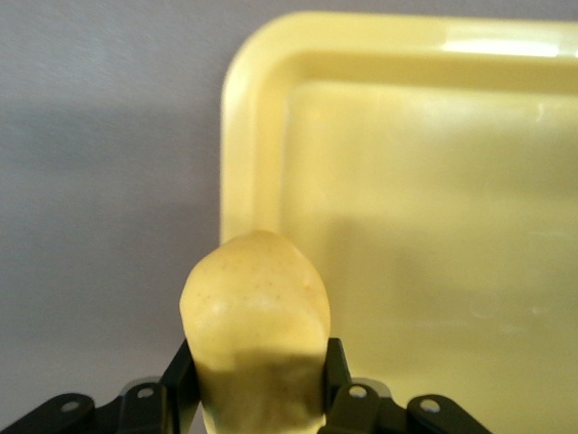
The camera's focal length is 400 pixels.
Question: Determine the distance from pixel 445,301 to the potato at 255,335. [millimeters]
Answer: 137 mm

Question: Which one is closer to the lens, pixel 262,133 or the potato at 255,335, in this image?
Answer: The potato at 255,335.

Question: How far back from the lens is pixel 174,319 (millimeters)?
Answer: That's 242 mm.

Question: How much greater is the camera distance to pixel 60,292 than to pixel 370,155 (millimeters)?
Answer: Roughly 43 mm farther from the camera.

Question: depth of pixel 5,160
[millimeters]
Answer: Its depth is about 228 mm.

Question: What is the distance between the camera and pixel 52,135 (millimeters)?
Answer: 220 mm or so.

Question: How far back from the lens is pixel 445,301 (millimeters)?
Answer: The camera is 219 mm from pixel 445,301.

